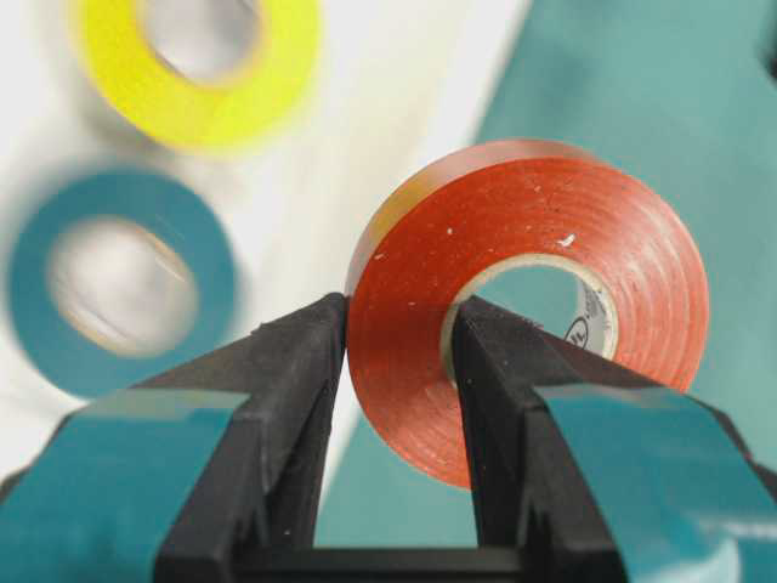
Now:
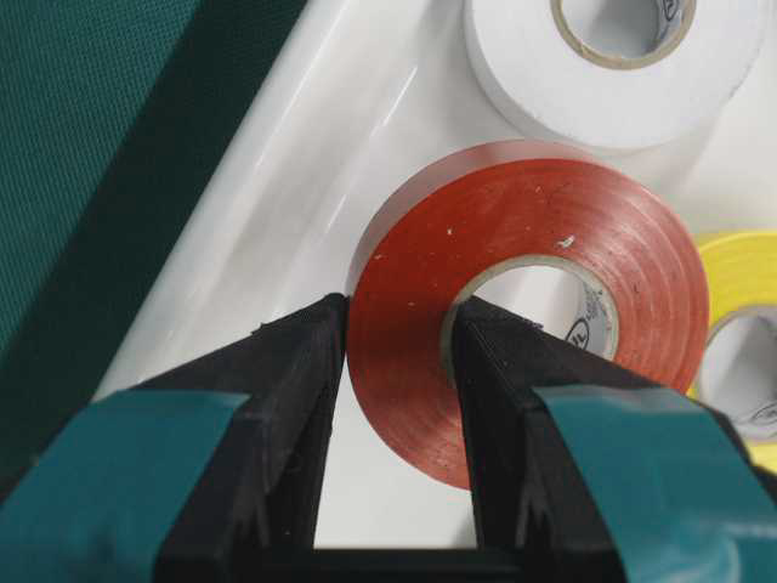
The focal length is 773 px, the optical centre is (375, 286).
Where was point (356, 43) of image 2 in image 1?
out of view
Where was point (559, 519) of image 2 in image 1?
on the gripper
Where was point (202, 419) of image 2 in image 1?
on the gripper
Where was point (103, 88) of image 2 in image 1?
out of view
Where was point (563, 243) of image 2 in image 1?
moved
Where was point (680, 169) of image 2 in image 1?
out of view
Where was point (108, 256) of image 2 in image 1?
out of view
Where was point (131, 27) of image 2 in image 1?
out of view
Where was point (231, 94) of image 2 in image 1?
out of view
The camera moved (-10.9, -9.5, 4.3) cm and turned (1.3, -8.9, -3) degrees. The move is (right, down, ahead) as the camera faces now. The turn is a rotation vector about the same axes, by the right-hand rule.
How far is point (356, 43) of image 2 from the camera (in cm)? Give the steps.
Match in image 1: out of view, so can't triangulate
Estimated depth ≈ 18.4 cm
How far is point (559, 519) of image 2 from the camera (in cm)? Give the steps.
Match in image 1: it moves with the camera, so can't triangulate
Estimated depth ≈ 7.2 cm
